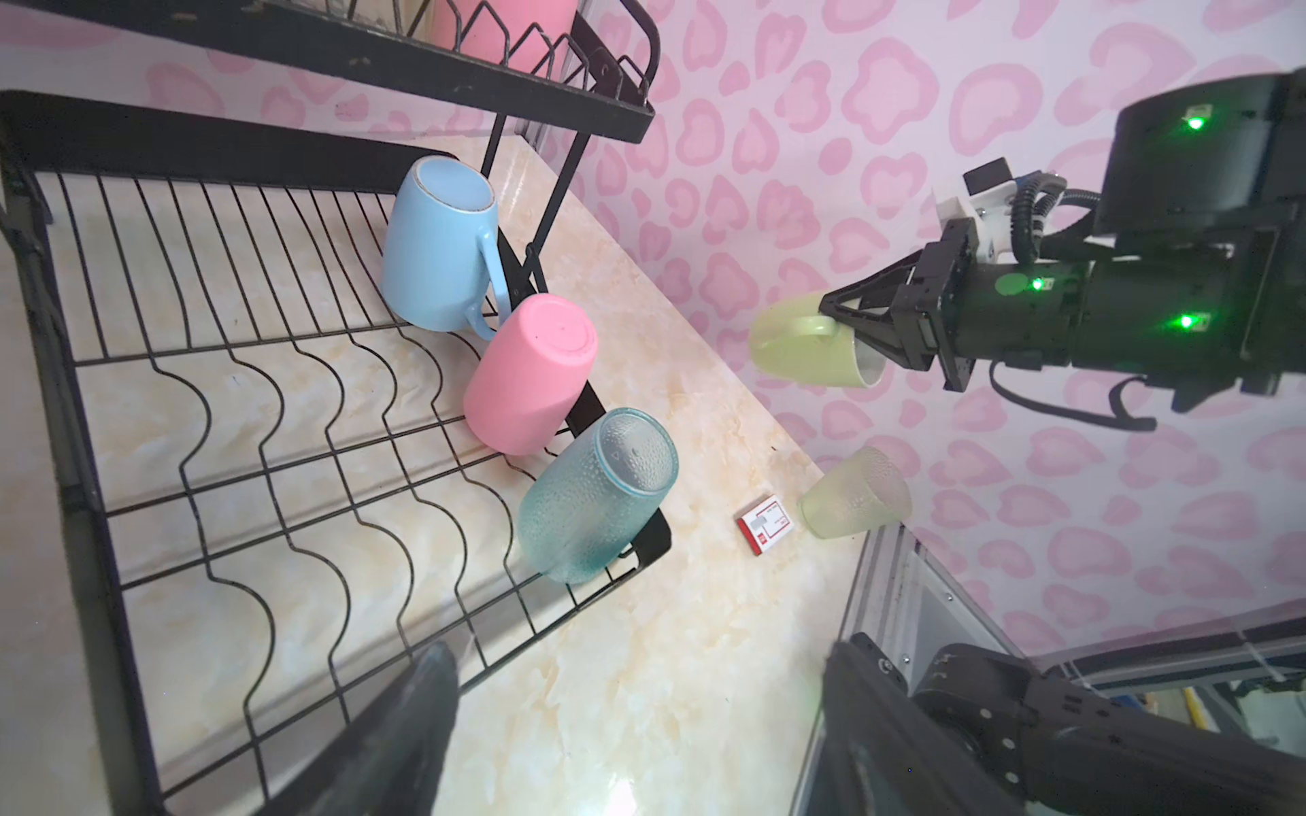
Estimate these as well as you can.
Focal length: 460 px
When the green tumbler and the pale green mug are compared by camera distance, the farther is the green tumbler.
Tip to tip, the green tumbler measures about 114 millimeters.
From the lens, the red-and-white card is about 490 millimeters away.
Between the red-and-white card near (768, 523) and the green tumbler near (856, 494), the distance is 97 millimeters.
